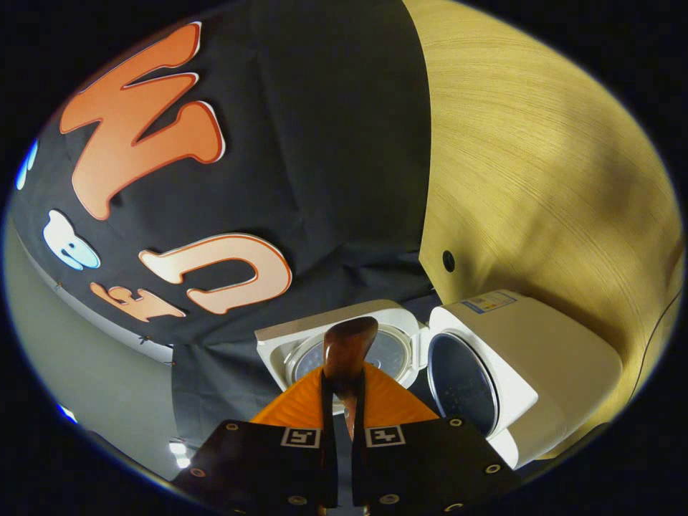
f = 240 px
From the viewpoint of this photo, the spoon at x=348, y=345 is 10.3 cm away.
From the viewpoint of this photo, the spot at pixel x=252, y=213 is 38.0 cm away.
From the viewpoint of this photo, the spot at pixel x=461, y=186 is 38.6 cm away.
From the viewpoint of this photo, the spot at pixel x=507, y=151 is 23.4 cm away.
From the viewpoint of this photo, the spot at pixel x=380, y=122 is 31.5 cm away.
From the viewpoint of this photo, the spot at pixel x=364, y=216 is 46.8 cm away.
